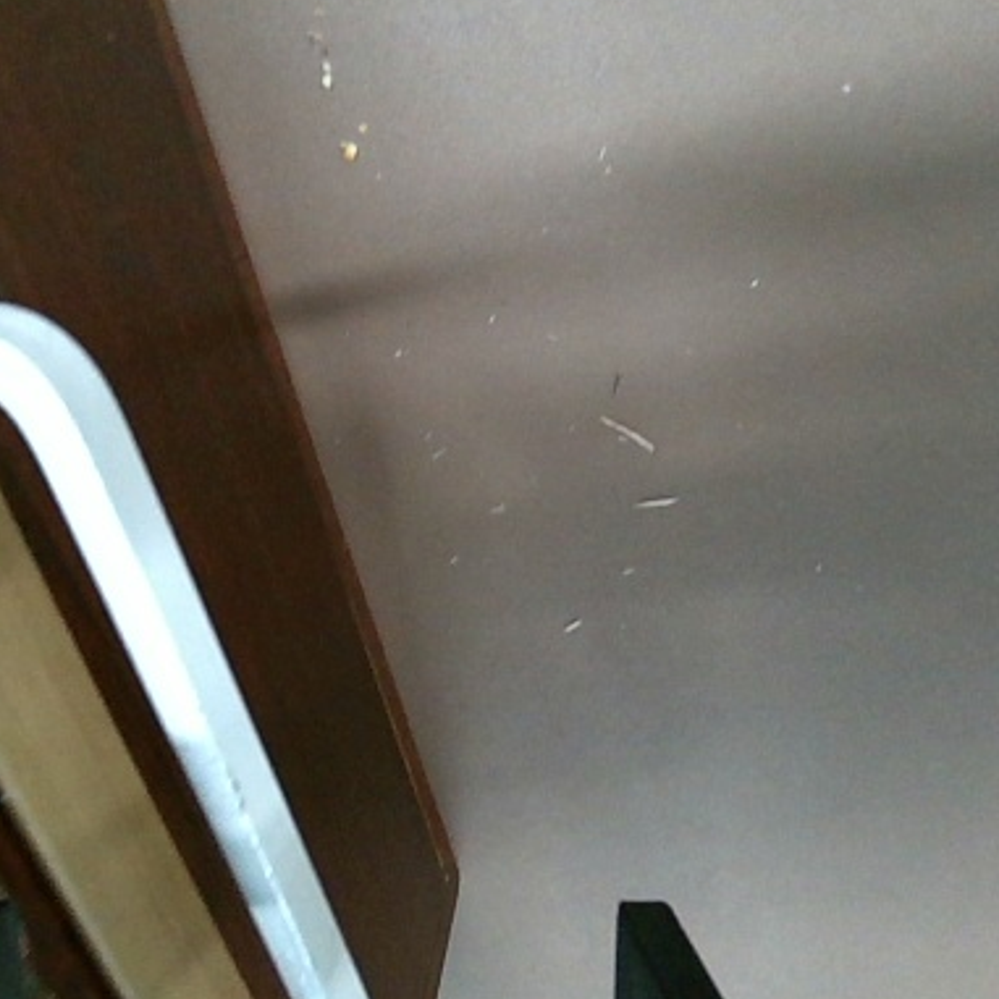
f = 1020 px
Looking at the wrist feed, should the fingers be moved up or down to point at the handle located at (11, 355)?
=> Up
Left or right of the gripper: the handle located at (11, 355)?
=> Left
